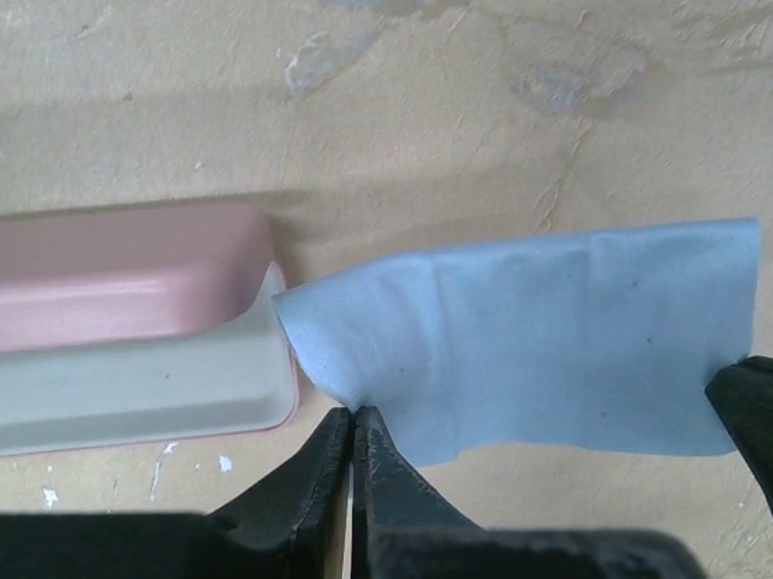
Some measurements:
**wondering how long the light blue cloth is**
roughly 0.121 metres

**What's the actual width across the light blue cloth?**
roughly 0.061 metres

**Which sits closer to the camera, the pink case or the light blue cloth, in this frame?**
the pink case

